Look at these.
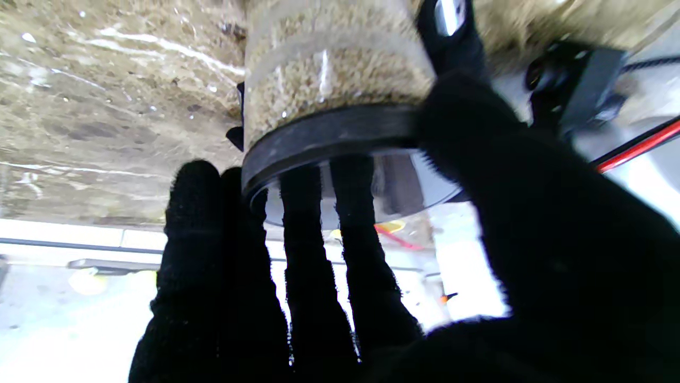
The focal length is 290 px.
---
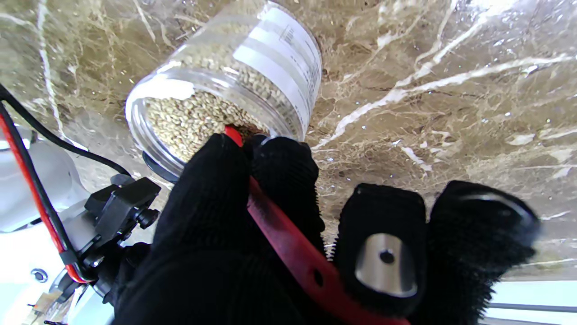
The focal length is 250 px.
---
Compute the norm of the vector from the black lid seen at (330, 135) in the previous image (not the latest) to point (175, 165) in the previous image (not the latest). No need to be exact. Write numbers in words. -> Ten inches.
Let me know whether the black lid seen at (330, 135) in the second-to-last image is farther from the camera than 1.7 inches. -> Yes.
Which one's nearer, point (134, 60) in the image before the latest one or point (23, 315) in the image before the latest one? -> Point (134, 60) in the image before the latest one.
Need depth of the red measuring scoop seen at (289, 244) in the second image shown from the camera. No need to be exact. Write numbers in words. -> Three inches.
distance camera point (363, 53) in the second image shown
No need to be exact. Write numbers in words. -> Six inches.
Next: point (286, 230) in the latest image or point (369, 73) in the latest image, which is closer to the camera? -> Point (286, 230) in the latest image.
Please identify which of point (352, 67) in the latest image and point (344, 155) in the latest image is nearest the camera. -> Point (352, 67) in the latest image.
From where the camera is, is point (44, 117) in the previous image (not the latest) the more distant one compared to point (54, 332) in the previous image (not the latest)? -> No.
